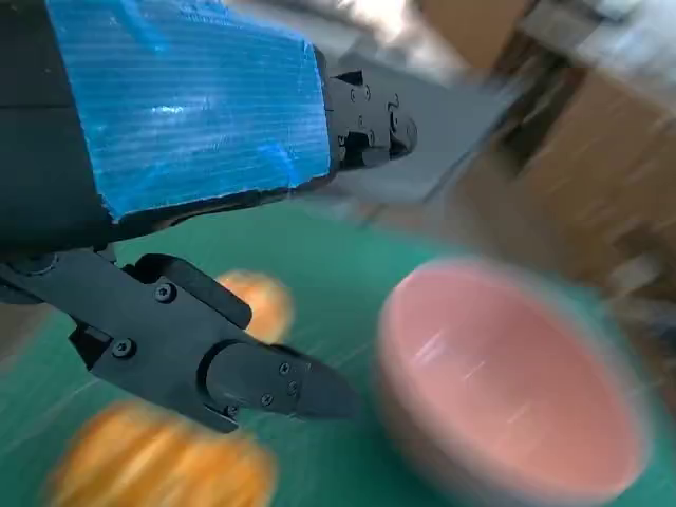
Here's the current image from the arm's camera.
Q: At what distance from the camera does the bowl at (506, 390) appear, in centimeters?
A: about 37.4 cm
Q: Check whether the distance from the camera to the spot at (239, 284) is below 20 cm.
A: no
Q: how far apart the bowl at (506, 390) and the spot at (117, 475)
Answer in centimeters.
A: about 31.3 cm
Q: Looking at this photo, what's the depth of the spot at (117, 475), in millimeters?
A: about 214 mm
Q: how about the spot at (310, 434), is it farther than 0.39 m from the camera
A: no
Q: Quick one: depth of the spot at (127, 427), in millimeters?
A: about 233 mm
